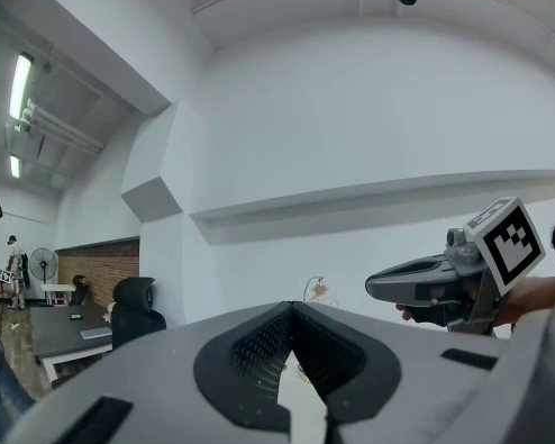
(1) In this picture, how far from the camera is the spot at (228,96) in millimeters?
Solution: 913 millimetres
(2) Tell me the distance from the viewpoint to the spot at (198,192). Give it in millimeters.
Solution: 810 millimetres
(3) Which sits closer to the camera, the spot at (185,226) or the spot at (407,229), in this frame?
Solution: The spot at (407,229)
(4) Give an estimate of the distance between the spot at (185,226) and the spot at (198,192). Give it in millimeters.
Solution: 177 millimetres
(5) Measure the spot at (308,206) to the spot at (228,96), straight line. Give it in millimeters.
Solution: 866 millimetres
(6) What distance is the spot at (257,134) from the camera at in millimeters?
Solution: 763 millimetres
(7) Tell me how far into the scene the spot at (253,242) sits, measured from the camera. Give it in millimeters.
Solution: 837 millimetres
